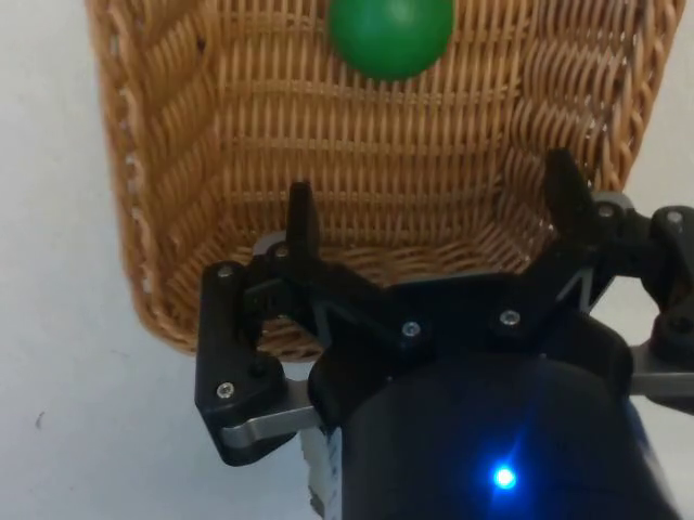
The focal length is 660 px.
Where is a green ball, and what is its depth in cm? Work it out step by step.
Position in the image: (388, 38)
Opposite edges: (331, 40), (449, 40)
Apparent size = 449 - 331 = 118 px
Real size ≈ 4.3 cm
Depth = focal length · real size / apparent size = 660 · 4.3 / 118 = 24.1 cm
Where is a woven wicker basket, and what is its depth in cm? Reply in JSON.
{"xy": [232, 102], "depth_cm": 27.2}
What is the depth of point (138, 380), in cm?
38.5
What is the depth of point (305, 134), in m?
0.281
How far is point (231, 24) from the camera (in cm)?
25.3
